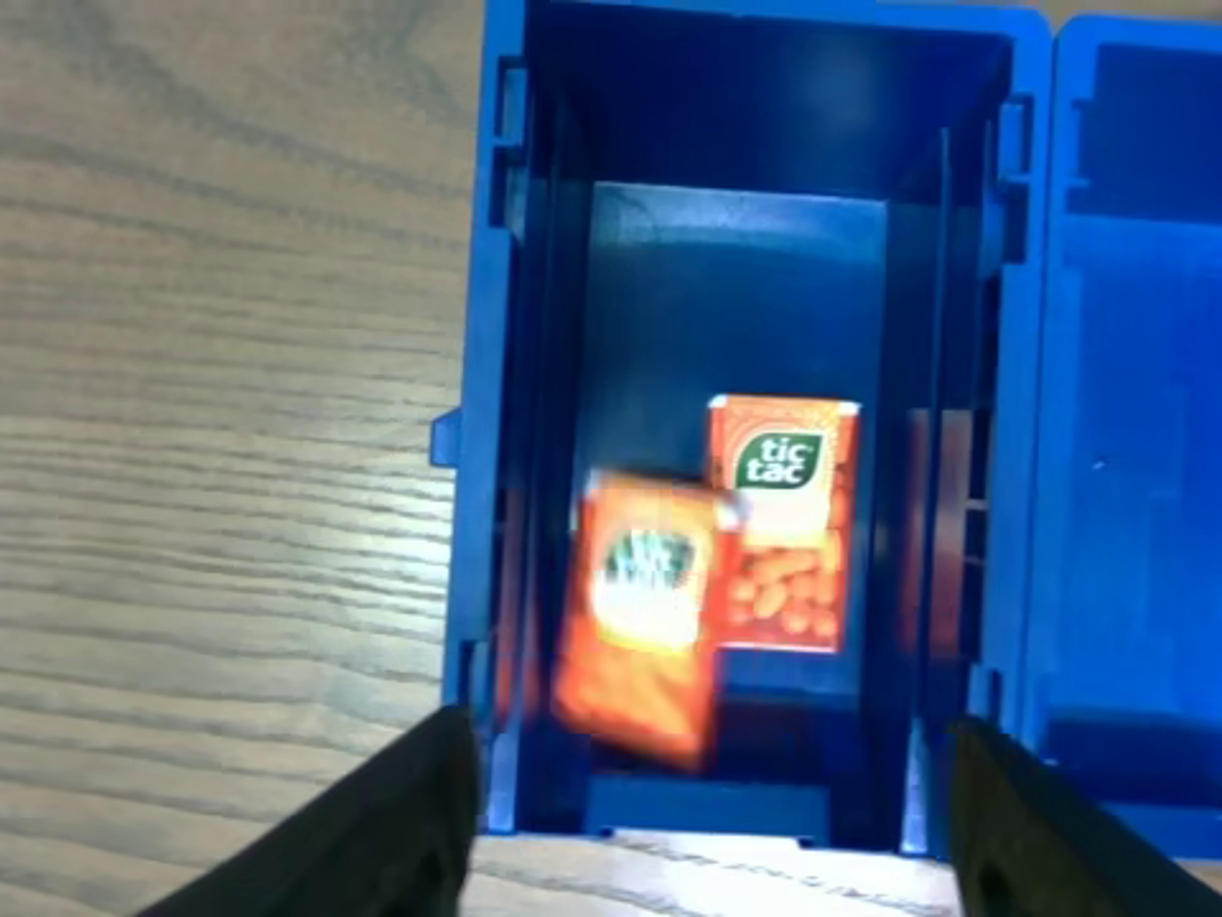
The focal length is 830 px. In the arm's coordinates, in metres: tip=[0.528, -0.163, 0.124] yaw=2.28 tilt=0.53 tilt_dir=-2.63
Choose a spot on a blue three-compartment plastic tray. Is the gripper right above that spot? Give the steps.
Blue three-compartment plastic tray: pixel (1134, 243)
Spot straight below the gripper: (676, 640)
Gap right in the image ≈ 0.123 m
Gap up in the image ≈ 0.103 m
Image right, in the arm's axes = (cos(yaw), sin(yaw)) = (cos(2.28), sin(2.28)) = (-0.651, 0.759)
Image up, in the arm's axes = (-sin(yaw), cos(yaw)) = (-0.759, -0.651)
Move = gap right × image right + gap up × image up = 0.123 × (-0.651, 0.759) + 0.103 × (-0.759, -0.651) = (-0.158, 0.026) m
New position = tip + move = (0.528, -0.163) + (-0.158, 0.026) = (0.370, -0.137) m
Length of the move = √((-0.158)² + 0.026²) = 0.160 m
Lined up (within 0.02 m)? 0.160 ≥ 0.02, so no
